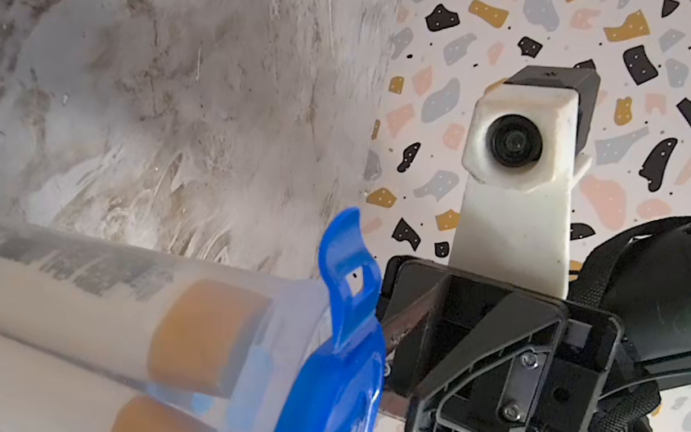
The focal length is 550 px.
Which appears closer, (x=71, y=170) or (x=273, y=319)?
(x=273, y=319)

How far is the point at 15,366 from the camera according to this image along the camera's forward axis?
12.2cm

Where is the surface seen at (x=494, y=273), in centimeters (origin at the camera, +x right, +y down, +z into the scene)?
(6.3, 2.6, 25.7)

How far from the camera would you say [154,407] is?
0.374 ft

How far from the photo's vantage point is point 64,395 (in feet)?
0.382

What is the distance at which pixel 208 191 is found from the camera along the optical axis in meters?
0.353

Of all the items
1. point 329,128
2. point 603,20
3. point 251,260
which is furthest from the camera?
point 603,20

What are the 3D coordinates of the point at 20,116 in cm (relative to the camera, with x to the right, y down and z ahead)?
(-12.2, -3.5, 19.7)

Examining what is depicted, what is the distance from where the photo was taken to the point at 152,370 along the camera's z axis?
0.389 feet

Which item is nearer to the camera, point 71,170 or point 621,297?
point 71,170

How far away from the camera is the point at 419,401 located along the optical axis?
0.217 metres

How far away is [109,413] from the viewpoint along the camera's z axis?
11.3 cm

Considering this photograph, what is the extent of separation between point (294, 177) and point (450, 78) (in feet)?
1.247

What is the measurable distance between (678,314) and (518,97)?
132mm

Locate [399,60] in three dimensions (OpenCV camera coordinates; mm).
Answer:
(64, -190, 831)

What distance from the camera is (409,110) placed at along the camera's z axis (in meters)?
0.826

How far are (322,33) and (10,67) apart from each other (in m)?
0.349

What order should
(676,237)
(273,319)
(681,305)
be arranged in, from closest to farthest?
(273,319), (681,305), (676,237)

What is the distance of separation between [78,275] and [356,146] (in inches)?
23.06

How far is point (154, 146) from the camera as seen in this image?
0.287 m

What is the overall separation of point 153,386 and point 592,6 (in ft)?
2.614

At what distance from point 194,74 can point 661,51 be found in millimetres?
650

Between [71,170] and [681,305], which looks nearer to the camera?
[71,170]
